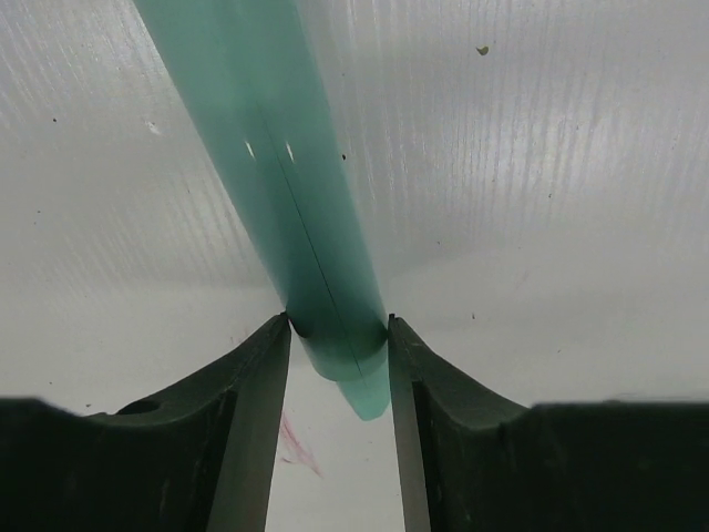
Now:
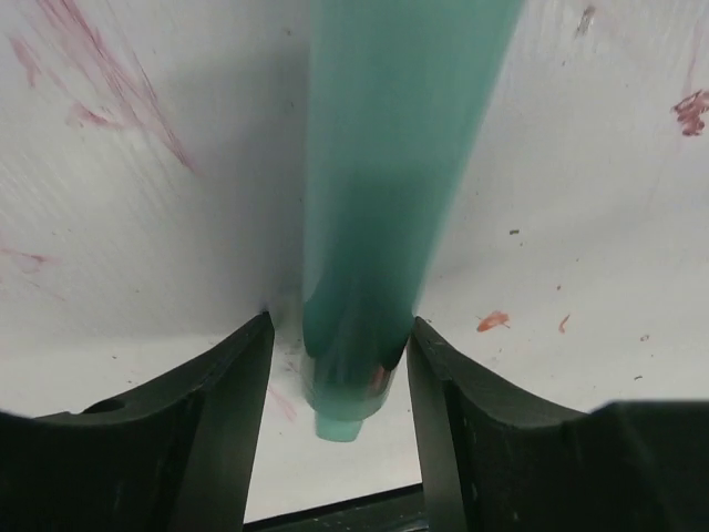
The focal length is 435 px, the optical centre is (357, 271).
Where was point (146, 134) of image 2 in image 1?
[302, 464]
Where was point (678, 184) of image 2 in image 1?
hidden
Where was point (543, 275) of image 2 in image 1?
hidden
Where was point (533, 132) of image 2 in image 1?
hidden
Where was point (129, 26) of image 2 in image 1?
[308, 440]
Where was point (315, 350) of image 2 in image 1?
moved
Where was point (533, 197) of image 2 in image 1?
hidden
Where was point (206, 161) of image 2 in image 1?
[324, 472]
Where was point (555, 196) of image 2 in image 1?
hidden
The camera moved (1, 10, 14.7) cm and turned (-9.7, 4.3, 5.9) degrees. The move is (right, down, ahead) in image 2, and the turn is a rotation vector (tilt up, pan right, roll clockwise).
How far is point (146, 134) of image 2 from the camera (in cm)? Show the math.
In image 1: (302, 464)
Lens distortion: small
With the camera's turn undone = (302, 464) rotated by (9.7, -4.3, -5.9) degrees = (288, 389)
Shift in y = 389 - 134 = 255 px
Pixels from centre = 389 - 271 = 118 px
Depth = (focal length · move down - pixels from centre · move ahead) / shift = (435 · 10 - 118 · 14.7) / 255 = (4350 - 1734.6) / 255 = 2615.4 / 255 = 10.3 cm
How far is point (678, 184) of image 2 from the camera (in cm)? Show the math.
In image 1: hidden, so can't triangulate
Estimated depth ≈ 13.9 cm
